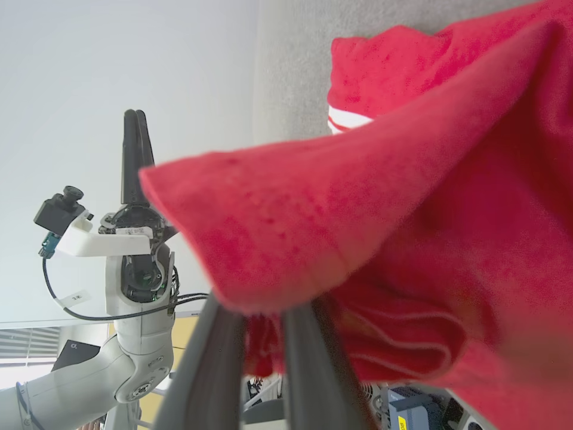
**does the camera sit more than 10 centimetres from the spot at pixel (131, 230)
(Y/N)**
Y

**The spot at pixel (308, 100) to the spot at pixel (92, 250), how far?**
25.1 centimetres

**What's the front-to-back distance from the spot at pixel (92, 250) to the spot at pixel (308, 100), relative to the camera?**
8.3 centimetres

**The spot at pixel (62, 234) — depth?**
24.5 centimetres

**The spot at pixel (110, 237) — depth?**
23.6 centimetres

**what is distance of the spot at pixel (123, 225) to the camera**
25.6 centimetres

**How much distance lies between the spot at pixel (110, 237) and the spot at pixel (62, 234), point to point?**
5.2 centimetres

